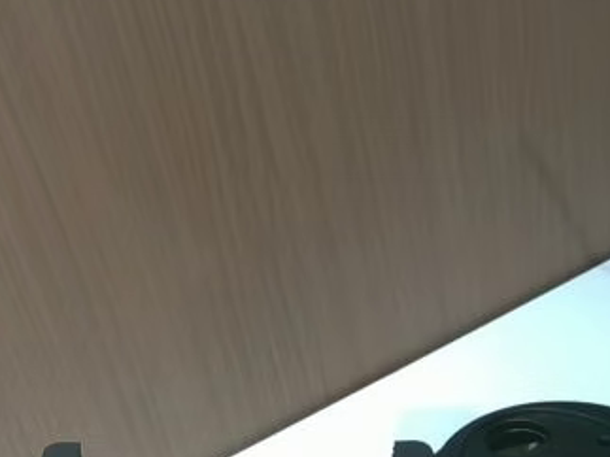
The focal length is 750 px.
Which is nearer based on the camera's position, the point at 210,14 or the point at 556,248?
the point at 210,14

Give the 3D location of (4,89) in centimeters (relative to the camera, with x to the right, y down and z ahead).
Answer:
(-13.4, -6.2, 32.6)

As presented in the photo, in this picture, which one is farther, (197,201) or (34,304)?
(197,201)

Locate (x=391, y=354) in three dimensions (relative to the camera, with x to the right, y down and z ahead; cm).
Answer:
(5.5, 8.1, 48.1)

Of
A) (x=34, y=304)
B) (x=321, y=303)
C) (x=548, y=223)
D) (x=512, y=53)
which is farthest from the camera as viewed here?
(x=548, y=223)

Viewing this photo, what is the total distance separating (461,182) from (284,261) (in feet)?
0.431

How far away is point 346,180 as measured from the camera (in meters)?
0.435

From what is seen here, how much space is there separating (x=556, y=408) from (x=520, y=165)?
0.288 m

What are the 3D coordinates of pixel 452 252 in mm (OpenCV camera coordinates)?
(92, 16, 490)

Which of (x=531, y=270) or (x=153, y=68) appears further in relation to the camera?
(x=531, y=270)

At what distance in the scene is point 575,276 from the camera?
0.559 m

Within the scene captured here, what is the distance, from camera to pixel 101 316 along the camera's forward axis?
370 millimetres

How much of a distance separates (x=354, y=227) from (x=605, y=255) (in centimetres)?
23.0

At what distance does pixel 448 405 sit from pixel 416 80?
0.187 m

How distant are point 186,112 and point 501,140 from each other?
21.5 cm

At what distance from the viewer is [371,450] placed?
16.06 inches

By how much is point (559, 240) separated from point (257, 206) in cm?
24.3

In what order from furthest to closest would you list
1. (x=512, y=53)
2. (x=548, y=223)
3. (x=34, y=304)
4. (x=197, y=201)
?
(x=548, y=223)
(x=512, y=53)
(x=197, y=201)
(x=34, y=304)

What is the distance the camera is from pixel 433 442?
0.403 meters

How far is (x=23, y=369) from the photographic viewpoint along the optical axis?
1.156 feet

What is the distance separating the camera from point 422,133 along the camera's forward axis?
0.458 metres

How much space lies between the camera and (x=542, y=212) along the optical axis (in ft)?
1.729

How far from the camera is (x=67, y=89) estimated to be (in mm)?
341
